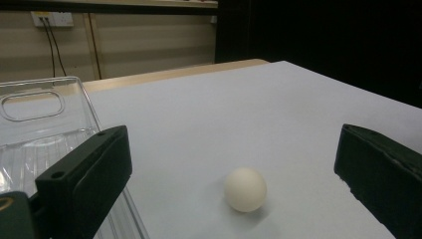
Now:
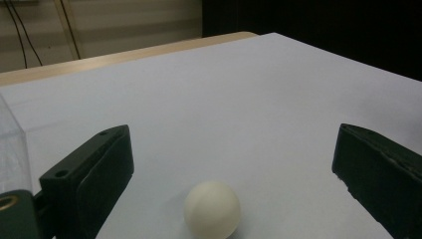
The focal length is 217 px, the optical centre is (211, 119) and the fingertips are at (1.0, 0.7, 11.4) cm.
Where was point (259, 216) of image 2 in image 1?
[279, 200]
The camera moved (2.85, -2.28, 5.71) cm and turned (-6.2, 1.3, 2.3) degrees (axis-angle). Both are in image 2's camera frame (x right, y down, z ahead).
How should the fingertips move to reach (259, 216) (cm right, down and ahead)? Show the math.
Match in image 1: (279, 200)
Lens distortion: small
Without the rotation = (279, 200) rotated by (6.2, -1.3, -2.3) degrees = (274, 171)
Shift in y = 171 - 216 = -45 px
Pixels from centre = 171 - 119 = 52 px
Depth = (focal length * move down - pixels from centre * move ahead) / shift = (217 * (-2.28) - 52 * 5.71) / (-45) = (-494.76 - 296.92) / (-45) = -791.68 / (-45) = 17.6 cm
Right of the camera = (x - centre x) * depth / focal length = (259 - 211) * 17.6 / 217 = 3.9 cm
Down from the camera = (y - centre y) * depth / focal length = (216 - 119) * 17.6 / 217 = 7.9 cm
From the fingertips = (right, down, depth) - fingertips = (3.9, 7.9, 17.6) - (1.0, 0.7, 11.4) = (2.9, 7.2, 6.2) cm
Between the fingers? no
